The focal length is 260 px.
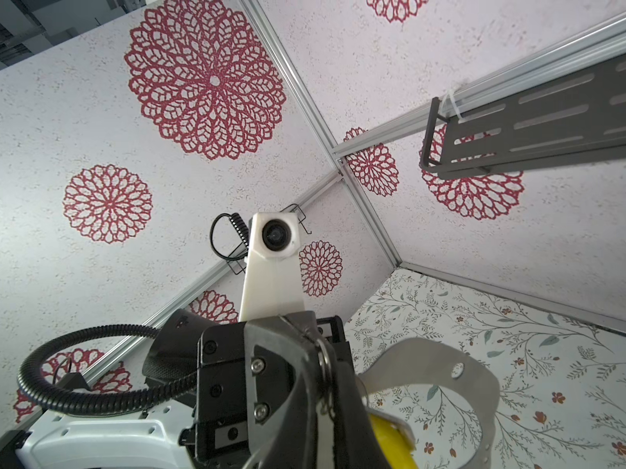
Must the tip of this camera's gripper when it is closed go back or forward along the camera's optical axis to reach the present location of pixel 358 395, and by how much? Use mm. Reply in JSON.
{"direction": "back", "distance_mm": 19}

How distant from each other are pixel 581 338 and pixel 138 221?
3.045 feet

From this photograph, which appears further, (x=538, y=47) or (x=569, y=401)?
(x=569, y=401)

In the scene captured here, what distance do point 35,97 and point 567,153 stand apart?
0.921 m

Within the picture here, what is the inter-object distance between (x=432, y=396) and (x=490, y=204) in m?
0.369

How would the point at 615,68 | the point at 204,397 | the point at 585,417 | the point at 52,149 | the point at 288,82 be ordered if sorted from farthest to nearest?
the point at 288,82
the point at 52,149
the point at 585,417
the point at 615,68
the point at 204,397

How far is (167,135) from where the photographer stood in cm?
66.8

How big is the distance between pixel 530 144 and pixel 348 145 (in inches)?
18.25

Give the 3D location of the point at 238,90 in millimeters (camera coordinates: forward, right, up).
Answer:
(719, -201, 370)

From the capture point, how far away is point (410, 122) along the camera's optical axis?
0.493 meters

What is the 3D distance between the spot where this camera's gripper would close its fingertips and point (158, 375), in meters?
0.181

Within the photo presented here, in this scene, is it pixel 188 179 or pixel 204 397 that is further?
pixel 188 179

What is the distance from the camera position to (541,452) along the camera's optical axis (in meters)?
0.354

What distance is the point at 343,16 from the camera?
505 millimetres

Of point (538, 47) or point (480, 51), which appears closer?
point (538, 47)

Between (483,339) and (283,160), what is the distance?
649mm

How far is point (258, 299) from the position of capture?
184 mm

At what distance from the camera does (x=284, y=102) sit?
2.515ft

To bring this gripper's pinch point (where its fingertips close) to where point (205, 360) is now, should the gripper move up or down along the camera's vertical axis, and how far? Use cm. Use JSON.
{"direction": "down", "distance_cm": 2.2}

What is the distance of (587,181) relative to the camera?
35.3 cm

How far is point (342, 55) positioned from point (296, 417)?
0.655 meters

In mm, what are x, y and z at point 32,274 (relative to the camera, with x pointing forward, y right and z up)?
(601, -602, -79)

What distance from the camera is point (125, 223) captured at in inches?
25.69

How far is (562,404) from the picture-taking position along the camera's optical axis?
375 mm

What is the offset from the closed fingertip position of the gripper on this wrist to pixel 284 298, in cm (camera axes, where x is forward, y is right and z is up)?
(9.3, -2.4, 0.6)

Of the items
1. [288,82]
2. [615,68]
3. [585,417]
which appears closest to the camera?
[615,68]

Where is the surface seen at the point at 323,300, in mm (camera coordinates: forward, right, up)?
(861, 37, -201)
